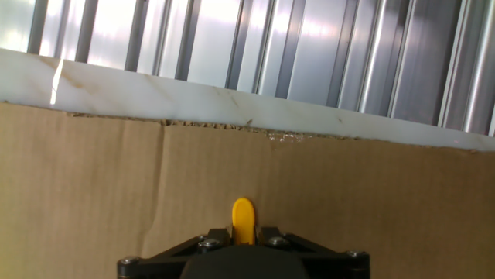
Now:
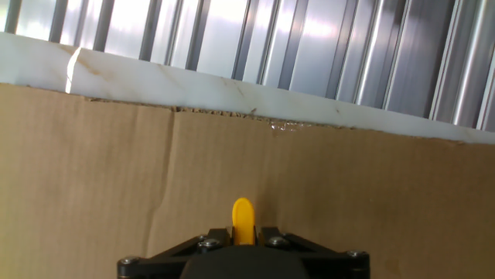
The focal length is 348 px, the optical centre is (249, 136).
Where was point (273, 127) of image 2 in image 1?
[271, 139]
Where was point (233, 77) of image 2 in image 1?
[228, 84]
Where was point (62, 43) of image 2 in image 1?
[42, 53]
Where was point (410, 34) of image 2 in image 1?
[415, 35]
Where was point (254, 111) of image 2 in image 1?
[250, 123]
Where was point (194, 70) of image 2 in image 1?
[185, 79]
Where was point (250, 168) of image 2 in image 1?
[248, 184]
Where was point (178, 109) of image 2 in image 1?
[168, 123]
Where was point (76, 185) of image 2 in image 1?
[60, 207]
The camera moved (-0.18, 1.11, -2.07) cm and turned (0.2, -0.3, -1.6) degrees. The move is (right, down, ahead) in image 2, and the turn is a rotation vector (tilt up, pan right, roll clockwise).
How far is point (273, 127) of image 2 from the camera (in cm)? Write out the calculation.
Same point in image 1: (271, 139)
Lens distortion: small
With the camera's turn undone = (271, 139) rotated by (-0.2, 0.3, 1.6) degrees = (273, 141)
Disparity in y = 141 - 127 = 14 px
Pixels from centre = 141 - 136 = 5 px
Depth = (focal length * move down - pixels from centre * move ahead) / disparity = (348 * 1.11 - 5 * (-2.07)) / 14 = (386.28 - (-10.35)) / 14 = 396.63 / 14 = 28.3 cm
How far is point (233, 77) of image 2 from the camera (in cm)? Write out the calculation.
Same point in image 1: (228, 84)
Lens distortion: small
With the camera's turn undone = (228, 84) rotated by (-0.2, 0.3, 1.6) degrees = (231, 85)
Disparity in y = 85 - 77 = 8 px, too small to triangulate
Depth ~ 29.3 cm
